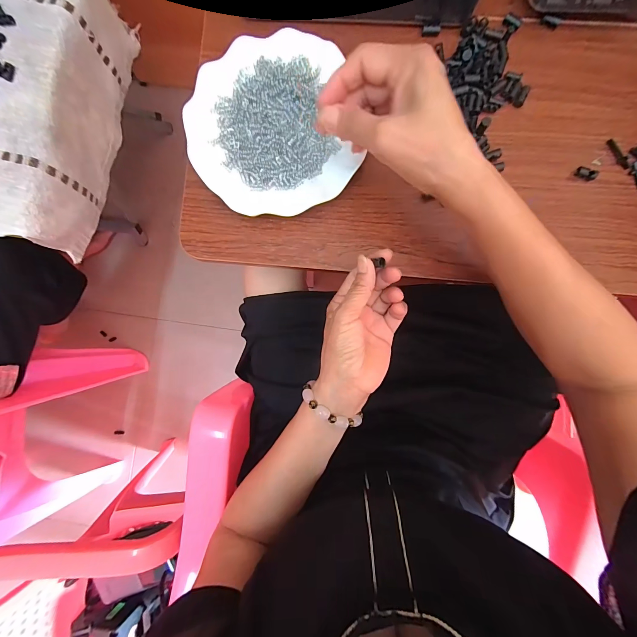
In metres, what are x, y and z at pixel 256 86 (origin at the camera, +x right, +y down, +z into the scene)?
(-0.065, -0.244, 0.312)

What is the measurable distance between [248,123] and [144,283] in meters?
0.677

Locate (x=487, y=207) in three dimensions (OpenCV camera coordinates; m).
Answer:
(0.121, -0.080, 0.214)

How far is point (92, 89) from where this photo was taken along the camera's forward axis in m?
0.426

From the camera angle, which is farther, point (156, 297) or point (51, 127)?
point (156, 297)

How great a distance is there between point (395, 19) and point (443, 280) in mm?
289

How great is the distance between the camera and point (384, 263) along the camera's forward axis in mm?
265

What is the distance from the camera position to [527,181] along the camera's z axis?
0.313 m

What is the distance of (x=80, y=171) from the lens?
1.360ft

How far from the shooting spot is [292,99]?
0.312 m

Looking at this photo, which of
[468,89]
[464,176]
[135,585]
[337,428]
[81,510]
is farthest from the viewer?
[81,510]

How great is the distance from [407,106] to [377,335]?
7.53 inches

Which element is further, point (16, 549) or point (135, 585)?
point (135, 585)

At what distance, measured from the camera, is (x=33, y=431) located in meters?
0.733

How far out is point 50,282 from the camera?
1.641 ft

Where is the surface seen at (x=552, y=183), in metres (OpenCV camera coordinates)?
(0.246, -0.142, 0.312)

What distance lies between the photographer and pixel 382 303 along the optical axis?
308 millimetres

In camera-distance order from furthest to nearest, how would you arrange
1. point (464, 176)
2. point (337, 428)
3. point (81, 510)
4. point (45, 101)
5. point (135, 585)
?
point (81, 510)
point (135, 585)
point (45, 101)
point (337, 428)
point (464, 176)

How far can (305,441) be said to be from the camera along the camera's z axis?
28.3 cm

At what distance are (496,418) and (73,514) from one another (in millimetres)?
947

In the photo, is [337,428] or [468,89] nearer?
[337,428]

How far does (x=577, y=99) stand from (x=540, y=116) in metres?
0.045

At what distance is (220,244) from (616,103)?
0.451m
